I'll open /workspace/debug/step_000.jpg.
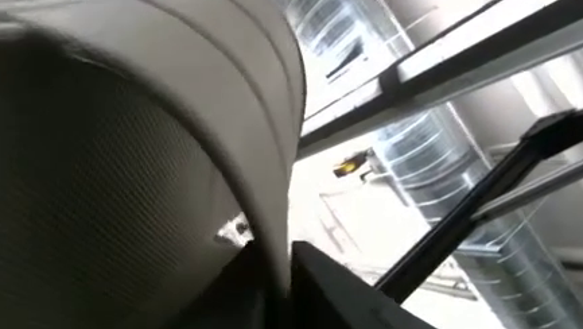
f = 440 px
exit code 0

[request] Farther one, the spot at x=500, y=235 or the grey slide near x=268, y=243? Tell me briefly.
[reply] The spot at x=500, y=235.
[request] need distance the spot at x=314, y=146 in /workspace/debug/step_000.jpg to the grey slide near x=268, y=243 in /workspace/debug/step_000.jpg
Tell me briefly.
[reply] Estimated: 2.39 m.
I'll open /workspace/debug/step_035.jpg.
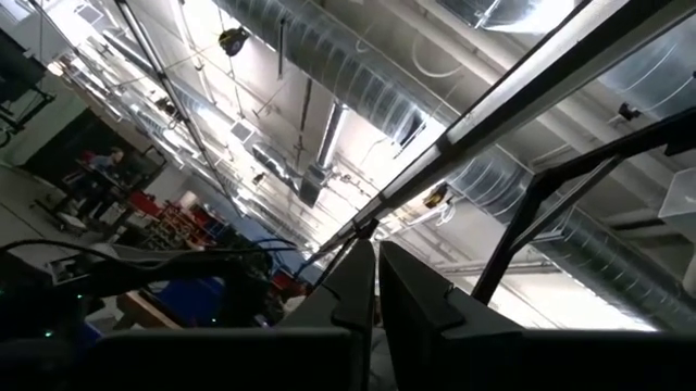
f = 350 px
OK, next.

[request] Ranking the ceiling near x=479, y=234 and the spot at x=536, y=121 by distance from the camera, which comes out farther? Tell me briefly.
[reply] The ceiling near x=479, y=234 is further away.
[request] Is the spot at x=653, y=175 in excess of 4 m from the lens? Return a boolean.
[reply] False
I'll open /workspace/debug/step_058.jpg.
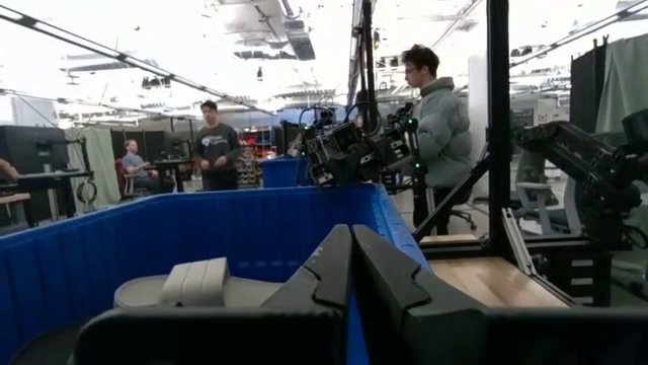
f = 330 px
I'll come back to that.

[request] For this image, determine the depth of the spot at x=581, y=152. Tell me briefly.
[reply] Roughly 0.82 m from the viewpoint.
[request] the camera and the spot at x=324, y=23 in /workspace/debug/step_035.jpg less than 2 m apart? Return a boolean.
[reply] False
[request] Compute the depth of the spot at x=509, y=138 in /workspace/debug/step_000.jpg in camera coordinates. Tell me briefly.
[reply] 2.34 m, roughly.
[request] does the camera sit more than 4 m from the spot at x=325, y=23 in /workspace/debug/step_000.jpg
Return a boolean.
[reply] False
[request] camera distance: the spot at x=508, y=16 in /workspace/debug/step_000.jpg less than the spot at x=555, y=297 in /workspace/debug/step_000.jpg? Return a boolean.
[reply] True
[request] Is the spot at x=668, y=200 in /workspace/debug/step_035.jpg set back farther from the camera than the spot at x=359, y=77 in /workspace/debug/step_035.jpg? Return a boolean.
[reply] False
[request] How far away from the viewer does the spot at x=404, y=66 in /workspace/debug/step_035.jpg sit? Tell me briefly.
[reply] Around 2.57 m.
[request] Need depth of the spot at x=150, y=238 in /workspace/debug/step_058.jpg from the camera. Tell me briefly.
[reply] About 0.59 m.
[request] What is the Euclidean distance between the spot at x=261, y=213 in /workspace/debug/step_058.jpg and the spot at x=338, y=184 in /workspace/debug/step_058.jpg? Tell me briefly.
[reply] Looks like 0.17 m.
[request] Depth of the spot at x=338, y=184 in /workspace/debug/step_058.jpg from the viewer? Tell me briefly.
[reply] About 0.59 m.
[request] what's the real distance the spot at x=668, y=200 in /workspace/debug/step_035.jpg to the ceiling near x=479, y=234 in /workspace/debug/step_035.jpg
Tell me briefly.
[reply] Approximately 2.01 m.
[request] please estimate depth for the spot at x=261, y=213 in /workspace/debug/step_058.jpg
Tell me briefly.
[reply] The spot at x=261, y=213 in /workspace/debug/step_058.jpg sits about 0.65 m away.
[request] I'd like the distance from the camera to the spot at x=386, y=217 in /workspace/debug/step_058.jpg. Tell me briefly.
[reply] The spot at x=386, y=217 in /workspace/debug/step_058.jpg sits about 0.38 m away.
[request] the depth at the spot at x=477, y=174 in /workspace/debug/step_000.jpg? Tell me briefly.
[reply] The depth is 2.42 m.
